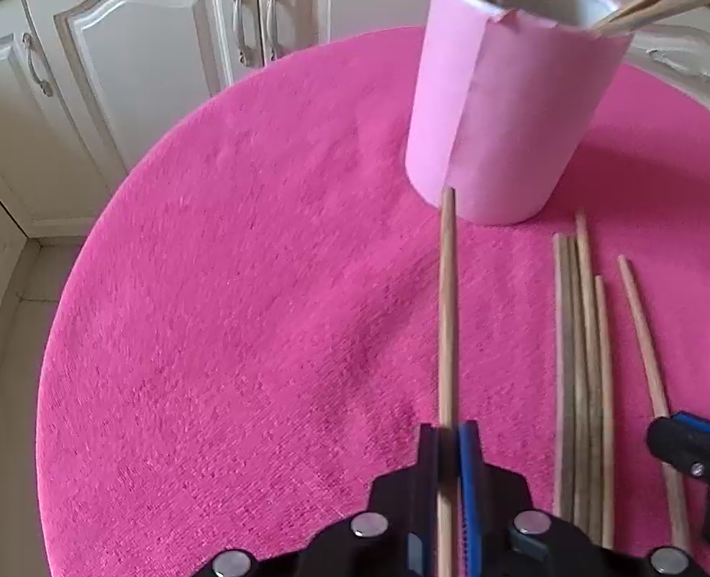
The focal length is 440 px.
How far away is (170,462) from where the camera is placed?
15.5cm

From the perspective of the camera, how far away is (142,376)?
0.172 meters

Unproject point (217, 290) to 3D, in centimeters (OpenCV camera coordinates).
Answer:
(-6.2, 0.0, 19.2)

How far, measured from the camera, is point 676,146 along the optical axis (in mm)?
252

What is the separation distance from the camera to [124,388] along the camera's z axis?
17.0 centimetres

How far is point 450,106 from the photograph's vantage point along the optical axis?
16.3 cm

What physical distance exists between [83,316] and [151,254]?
46 mm

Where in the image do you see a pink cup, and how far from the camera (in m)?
[504,111], 0.151 m

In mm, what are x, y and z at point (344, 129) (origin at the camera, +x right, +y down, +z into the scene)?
(-8, -90, 243)

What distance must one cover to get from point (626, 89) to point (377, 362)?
30.3cm

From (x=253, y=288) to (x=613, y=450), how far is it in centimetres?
16.8

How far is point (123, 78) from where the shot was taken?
0.612 meters

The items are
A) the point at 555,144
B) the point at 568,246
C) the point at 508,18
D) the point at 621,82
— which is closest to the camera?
the point at 508,18

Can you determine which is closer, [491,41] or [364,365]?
[491,41]

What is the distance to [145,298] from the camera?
191mm

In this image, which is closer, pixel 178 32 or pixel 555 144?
pixel 555 144

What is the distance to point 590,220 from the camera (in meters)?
0.211

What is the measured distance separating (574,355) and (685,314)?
0.257ft

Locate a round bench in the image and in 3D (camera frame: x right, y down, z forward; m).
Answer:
(238, 290), at (-0.052, 0.000, 0.192)
